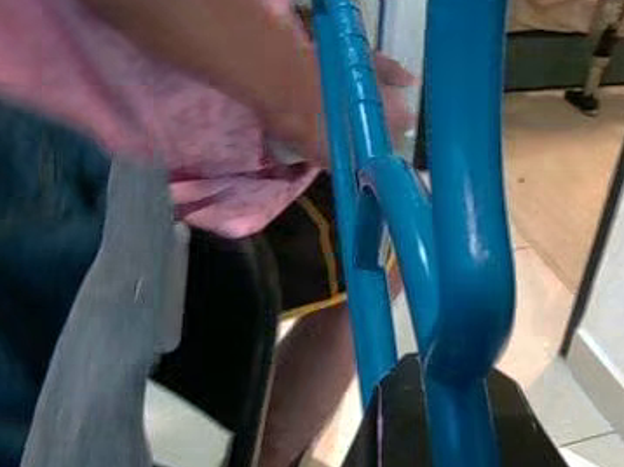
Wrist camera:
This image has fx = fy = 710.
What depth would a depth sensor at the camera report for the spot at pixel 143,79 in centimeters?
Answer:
39.6
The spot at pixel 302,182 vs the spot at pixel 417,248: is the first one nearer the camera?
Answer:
no
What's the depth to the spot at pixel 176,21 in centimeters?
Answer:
35.3
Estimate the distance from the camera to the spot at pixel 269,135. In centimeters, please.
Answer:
48.9
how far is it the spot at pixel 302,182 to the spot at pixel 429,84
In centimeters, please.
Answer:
49.3
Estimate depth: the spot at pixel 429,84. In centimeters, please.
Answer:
6.3
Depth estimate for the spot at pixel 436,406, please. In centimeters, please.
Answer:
6.7
